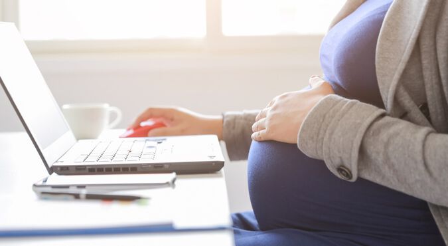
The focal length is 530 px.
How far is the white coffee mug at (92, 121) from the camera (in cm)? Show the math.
Opposite edges: (65, 118), (122, 115)
Real size across the line of sight ≈ 12.7 cm
Size in the image = √((122 - 65)² + (118 - 115)²) = 57 px
Distance = focal length · real size / size in the image = 530 · 12.7 / 57 = 118.1 cm
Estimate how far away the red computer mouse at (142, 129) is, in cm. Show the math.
Opposite edges: (125, 137), (161, 119)
Real size across the line of sight ≈ 8.6 cm
Size in the image = √((161 - 125)² + (137 - 119)²) = 40 px
Distance = focal length · real size / size in the image = 530 · 8.6 / 40 = 114.0 cm
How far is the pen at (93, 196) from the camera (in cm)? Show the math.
Opposite edges: (39, 193), (146, 198)
Real size across the line of sight ≈ 12.4 cm
Size in the image = √((146 - 39)² + (198 - 193)²) = 107 px
Distance = focal length · real size / size in the image = 530 · 12.4 / 107 = 61.4 cm
